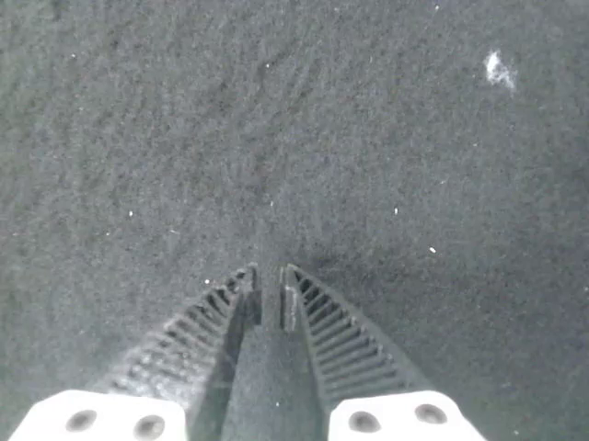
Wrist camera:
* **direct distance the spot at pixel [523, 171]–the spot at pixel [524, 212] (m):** 0.013
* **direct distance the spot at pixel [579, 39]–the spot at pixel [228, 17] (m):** 0.113
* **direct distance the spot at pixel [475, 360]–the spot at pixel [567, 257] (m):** 0.042
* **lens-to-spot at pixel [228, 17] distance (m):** 0.144
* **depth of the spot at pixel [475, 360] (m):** 0.127
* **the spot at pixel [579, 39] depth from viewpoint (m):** 0.130
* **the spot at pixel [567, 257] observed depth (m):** 0.127
